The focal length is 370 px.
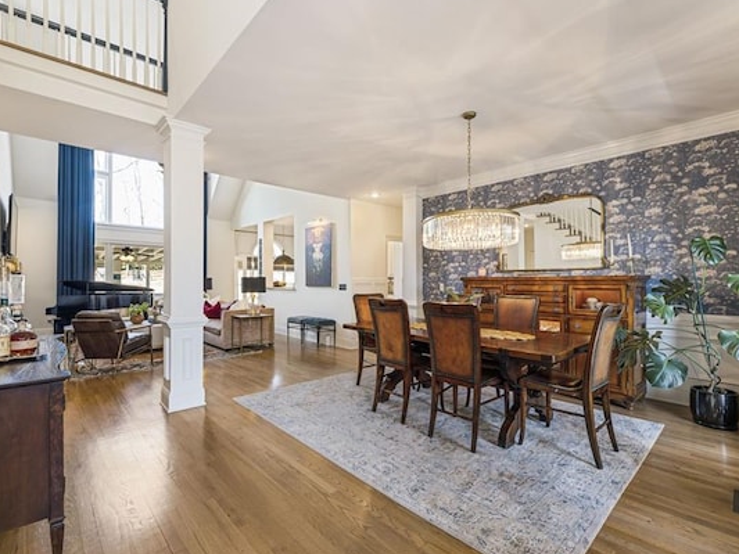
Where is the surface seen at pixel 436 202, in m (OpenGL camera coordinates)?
(1.06, 1.18, -5.89)

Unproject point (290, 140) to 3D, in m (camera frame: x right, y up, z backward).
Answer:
(-0.84, 1.44, -3.90)

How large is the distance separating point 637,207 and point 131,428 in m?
5.25

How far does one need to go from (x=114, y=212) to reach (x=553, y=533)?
10.4 meters

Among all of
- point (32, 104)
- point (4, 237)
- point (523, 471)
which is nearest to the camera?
point (523, 471)

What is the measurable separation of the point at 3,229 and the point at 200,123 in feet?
16.8

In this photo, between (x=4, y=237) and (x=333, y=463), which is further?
(x=4, y=237)

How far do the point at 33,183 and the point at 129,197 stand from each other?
1881mm

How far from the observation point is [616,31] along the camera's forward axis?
2217 millimetres

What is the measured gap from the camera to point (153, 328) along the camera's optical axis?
5.59 meters

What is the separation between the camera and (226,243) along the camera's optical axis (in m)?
10.5

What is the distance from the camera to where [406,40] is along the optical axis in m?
2.29

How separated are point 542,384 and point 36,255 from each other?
9871 mm

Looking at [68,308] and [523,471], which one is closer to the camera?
[523,471]

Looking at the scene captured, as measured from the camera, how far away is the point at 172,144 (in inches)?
135

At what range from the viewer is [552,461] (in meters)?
2.50

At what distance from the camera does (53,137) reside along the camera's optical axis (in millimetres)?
3703

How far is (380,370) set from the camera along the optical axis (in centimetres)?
343

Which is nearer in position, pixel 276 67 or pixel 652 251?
pixel 276 67

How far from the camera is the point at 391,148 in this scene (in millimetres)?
4181

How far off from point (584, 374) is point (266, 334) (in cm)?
522

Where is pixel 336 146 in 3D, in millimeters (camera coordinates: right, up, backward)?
(-368, 1443, -4076)

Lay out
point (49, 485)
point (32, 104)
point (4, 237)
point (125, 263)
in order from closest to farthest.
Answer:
point (49, 485), point (32, 104), point (4, 237), point (125, 263)
